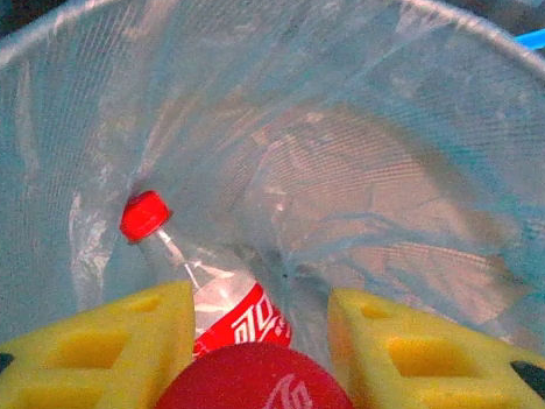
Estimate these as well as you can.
Would a rightward motion of the gripper carry it away from the bin near 334,125? Return a boolean.
false
Relative position in the image: is the bin near 334,125 right or left of the red-and-white bottle near 235,314?
right
In the image, does the red-and-white bottle near 235,314 appear up or down from the bin near 334,125?
down
